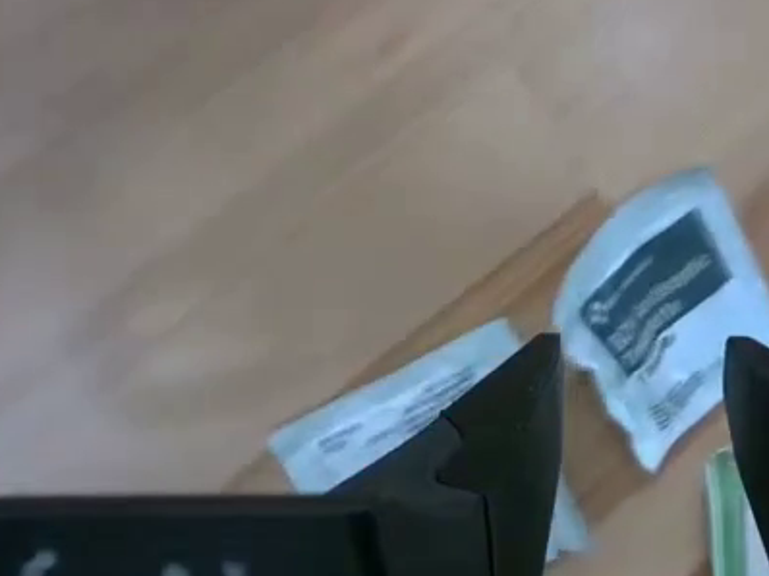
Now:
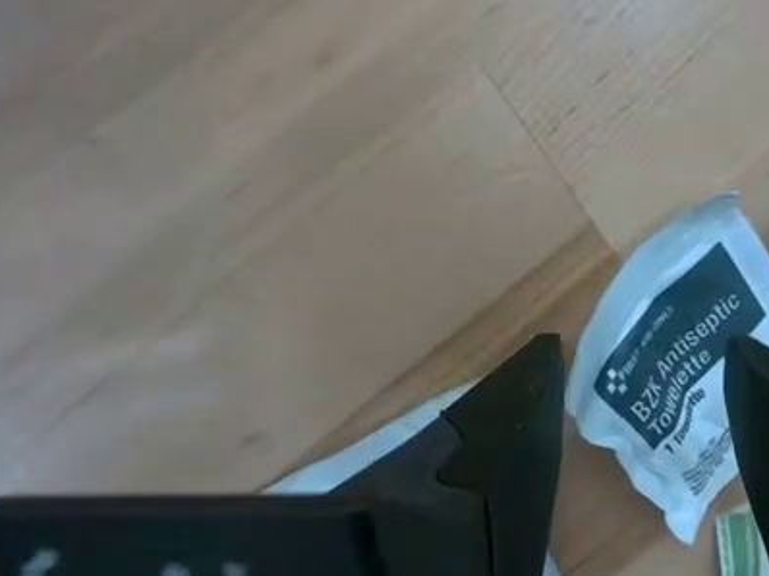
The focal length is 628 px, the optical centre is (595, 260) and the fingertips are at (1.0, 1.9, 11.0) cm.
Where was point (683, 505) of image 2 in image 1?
[648, 437]
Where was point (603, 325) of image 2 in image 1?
[590, 263]
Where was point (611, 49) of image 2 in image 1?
[615, 43]
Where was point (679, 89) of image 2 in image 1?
[671, 76]
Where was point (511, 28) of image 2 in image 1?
[537, 23]
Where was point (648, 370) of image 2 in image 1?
[627, 309]
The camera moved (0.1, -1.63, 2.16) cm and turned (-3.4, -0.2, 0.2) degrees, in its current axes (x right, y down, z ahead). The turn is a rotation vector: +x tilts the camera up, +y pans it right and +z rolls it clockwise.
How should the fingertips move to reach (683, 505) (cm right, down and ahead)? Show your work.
Match in image 1: (648, 437)
Lens distortion: small
Without the rotation = (648, 437) rotated by (3.4, 0.2, -0.2) degrees = (650, 397)
Shift in y = 397 - 505 = -108 px
Pixels from centre = 397 - 260 = 137 px
Depth = (focal length * move down - pixels from centre * move ahead) / shift = (628 * (-1.63) - 137 * 2.16) / (-108) = (-1023.64 - 295.92) / (-108) = -1319.56 / (-108) = 12.2 cm
Right of the camera = (x - centre x) * depth / focal length = (683 - 595) * 12.2 / 628 = 1.7 cm
Down from the camera = (y - centre y) * depth / focal length = (505 - 260) * 12.2 / 628 = 4.8 cm
From the fingertips = (right, down, depth) - fingertips = (1.7, 4.8, 12.2) - (1.0, 1.9, 11.0) = (0.7, 2.9, 1.2) cm
Between the fingers? no
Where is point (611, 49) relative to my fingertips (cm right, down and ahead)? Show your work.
Match in image 1: (615, 43)
Lens distortion: small
Without the rotation = (615, 43) rotated by (3.4, 0.2, -0.2) degrees = (617, 0)
Shift in y = 0 - 49 = -49 px
Pixels from centre = 0 - 260 = -260 px
Depth = (focal length * move down - pixels from centre * move ahead) / shift = (628 * (-1.63) - (-260) * 2.16) / (-49) = (-1023.64 - (-561.6)) / (-49) = -462.04 / (-49) = 9.4 cm
Right of the camera = (x - centre x) * depth / focal length = (611 - 595) * 9.4 / 628 = 0.2 cm
Down from the camera = (y - centre y) * depth / focal length = (49 - 260) * 9.4 / 628 = -3.2 cm
From the fingertips = (right, down, depth) - fingertips = (0.2, -3.2, 9.4) - (1.0, 1.9, 11.0) = (-0.8, -5.1, -1.6) cm
Between the fingers? no
